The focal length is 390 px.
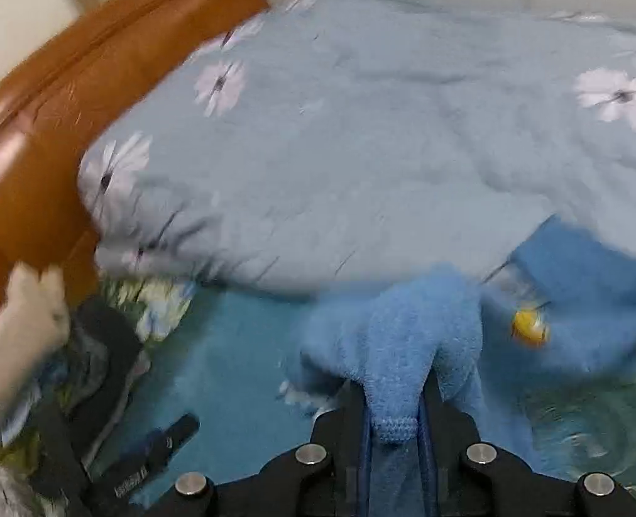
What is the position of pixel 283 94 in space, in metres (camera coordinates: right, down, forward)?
(-0.096, -0.399, 0.889)

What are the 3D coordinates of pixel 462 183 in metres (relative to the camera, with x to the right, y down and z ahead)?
(0.202, -0.108, 0.515)

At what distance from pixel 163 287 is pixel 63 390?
316mm

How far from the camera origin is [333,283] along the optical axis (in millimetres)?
514

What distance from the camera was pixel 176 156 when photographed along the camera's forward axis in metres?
0.78

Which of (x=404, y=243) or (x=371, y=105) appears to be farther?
(x=371, y=105)

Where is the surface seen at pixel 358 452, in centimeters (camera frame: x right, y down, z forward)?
(0.8, 4.3, 7.8)

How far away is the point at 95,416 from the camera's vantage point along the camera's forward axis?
551 millimetres

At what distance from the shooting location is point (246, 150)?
80.4 cm

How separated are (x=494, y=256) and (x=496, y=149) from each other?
0.23 m

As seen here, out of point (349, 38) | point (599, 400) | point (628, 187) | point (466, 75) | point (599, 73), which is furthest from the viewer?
point (349, 38)

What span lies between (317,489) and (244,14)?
1464mm

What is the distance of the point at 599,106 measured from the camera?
0.51 m

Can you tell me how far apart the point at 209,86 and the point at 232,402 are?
722mm

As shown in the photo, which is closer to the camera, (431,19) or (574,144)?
(574,144)

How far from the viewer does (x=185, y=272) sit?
28.97 inches

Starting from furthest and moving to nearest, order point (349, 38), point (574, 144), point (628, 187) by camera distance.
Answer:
point (349, 38) > point (574, 144) > point (628, 187)

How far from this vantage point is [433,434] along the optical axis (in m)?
0.08

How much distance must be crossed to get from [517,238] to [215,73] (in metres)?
0.81

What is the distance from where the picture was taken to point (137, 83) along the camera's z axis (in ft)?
3.12

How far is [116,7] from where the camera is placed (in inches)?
34.63

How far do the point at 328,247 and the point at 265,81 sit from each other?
1.858ft

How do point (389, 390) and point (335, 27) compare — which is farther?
point (335, 27)
